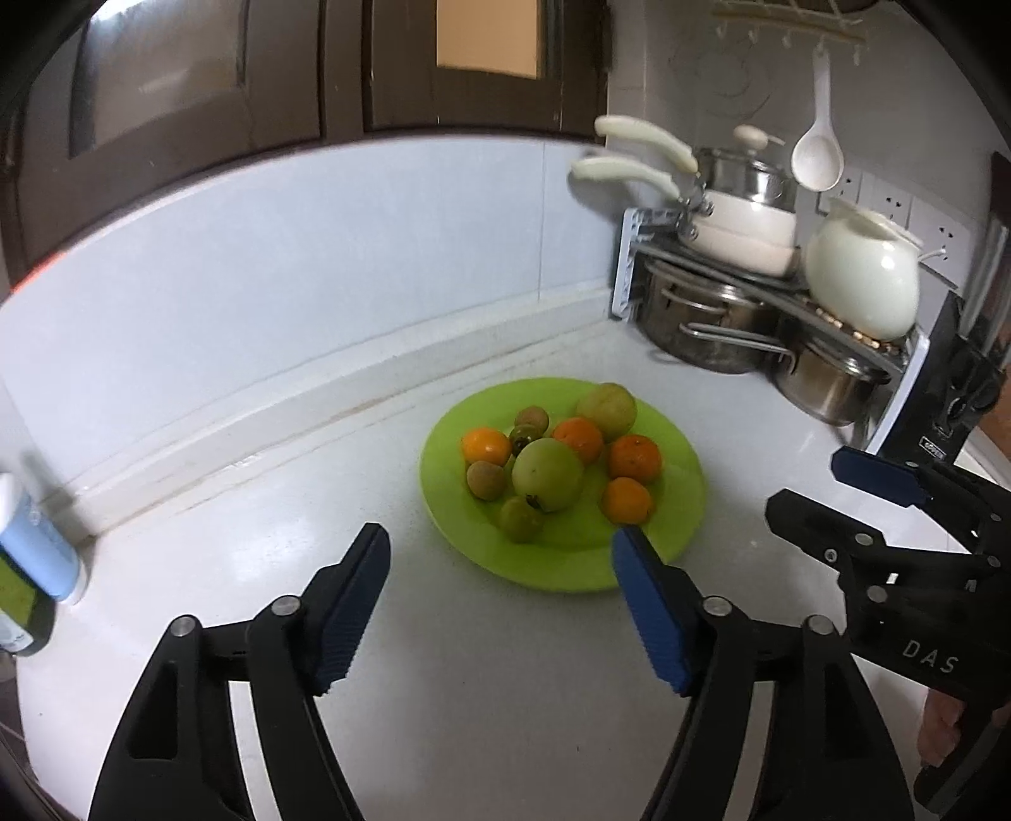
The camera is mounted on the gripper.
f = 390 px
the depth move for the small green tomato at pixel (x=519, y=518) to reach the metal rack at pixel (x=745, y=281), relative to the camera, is farther
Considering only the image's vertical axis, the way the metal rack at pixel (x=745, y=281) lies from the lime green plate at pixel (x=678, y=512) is up.
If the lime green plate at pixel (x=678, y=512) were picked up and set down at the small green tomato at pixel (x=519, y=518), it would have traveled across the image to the left.
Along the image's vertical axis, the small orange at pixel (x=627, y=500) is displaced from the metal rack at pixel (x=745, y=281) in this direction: down.
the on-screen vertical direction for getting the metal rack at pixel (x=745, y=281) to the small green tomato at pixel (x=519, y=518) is down
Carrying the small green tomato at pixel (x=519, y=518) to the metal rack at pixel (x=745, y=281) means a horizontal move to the right in the frame.
